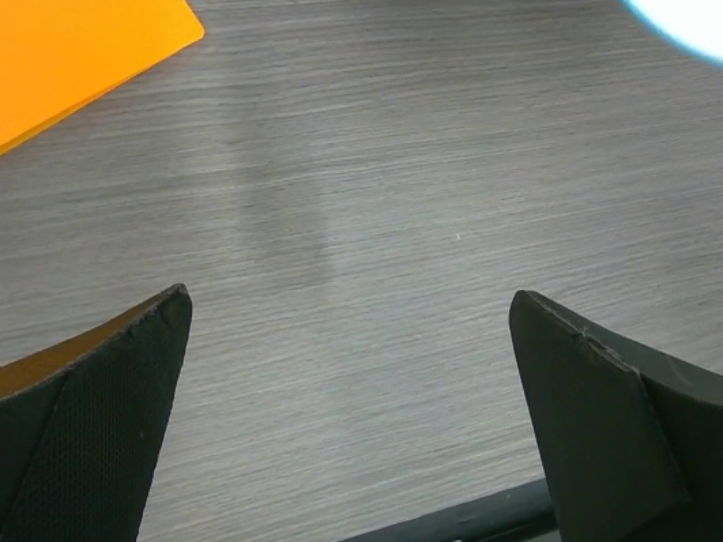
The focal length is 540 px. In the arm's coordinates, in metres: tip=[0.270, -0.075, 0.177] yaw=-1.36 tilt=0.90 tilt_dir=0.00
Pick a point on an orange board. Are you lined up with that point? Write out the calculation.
Orange board: at (56, 4)
Where the gripper would land if it went straight down: (284, 262)
Offset right in the image ~ -0.117 m
Offset up in the image ~ 0.133 m
Image right, in the arm's axes = (cos(yaw), sin(yaw)) = (cos(-1.36), sin(-1.36)) = (0.209, -0.978)
Image up, in the arm's axes = (-sin(yaw), cos(yaw)) = (0.978, 0.209)
Move = offset right * image right + offset up * image up = -0.117 * (0.209, -0.978) + 0.133 * (0.978, 0.209) = (0.106, 0.142) m
Target = tip + move = (0.270, -0.075) + (0.106, 0.142) = (0.376, 0.067) m
Distance to move = sqrt(0.106**2 + 0.142**2) = 0.177 m
Lined up (within 0.02 m)? 0.177 >= 0.02, so no
